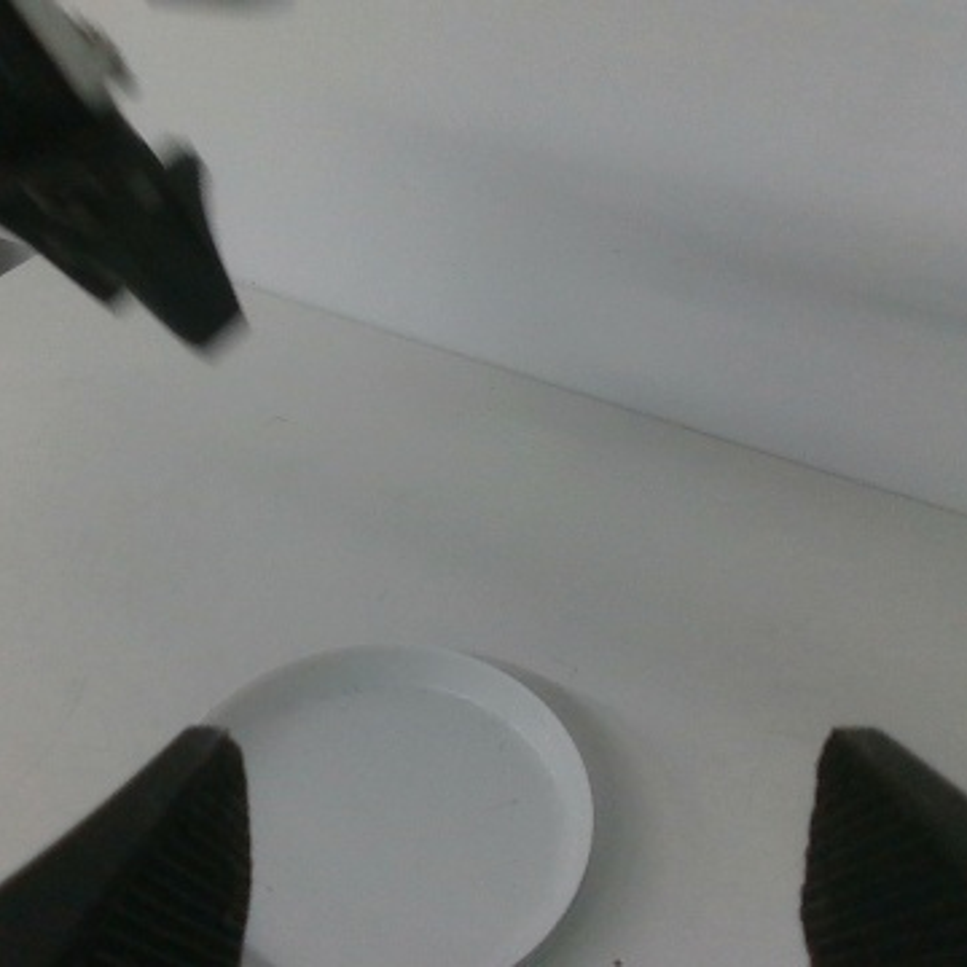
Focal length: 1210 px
Operator: how far to the bowl at pixel (401, 801) from the fingertips
[A] 27.1 centimetres [B] 42.9 centimetres
Robot: [B] 42.9 centimetres
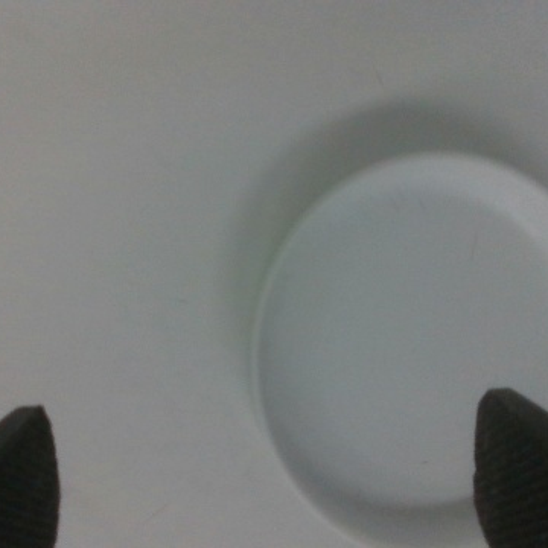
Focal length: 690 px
Operator: how far to the white bowl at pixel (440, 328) from the fingertips
[A] 43.7 centimetres [B] 24.0 centimetres
Robot: [B] 24.0 centimetres
